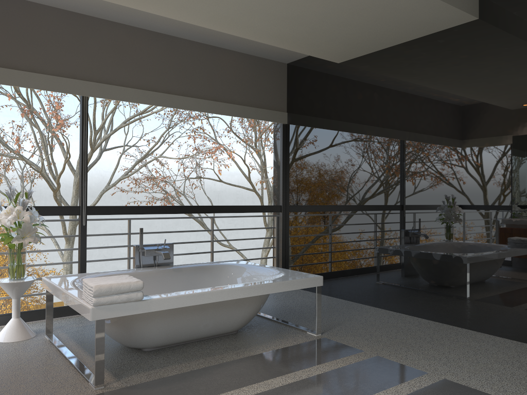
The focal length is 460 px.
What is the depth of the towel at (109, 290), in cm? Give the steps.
Endpoints: (82, 291), (143, 286)
Real size: about 39.6 cm
Size in pixels = sqrt((143 - 82)^2 + (291 - 286)^2) = 61 px
Distance = focal length * real size / size in pixels = 460 * 39.6 / 61 = 298.6 cm
